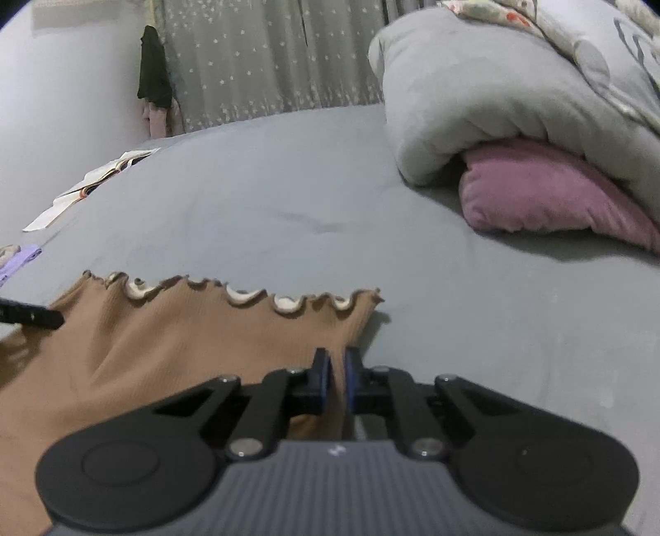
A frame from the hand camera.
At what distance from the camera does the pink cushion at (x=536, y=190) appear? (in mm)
208
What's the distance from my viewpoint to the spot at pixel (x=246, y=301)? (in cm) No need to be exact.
18
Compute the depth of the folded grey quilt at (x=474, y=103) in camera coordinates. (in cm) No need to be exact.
22
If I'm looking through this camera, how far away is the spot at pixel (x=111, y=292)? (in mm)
196
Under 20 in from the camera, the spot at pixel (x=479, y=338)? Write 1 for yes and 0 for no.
1
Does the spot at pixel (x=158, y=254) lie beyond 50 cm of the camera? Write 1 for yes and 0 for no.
0
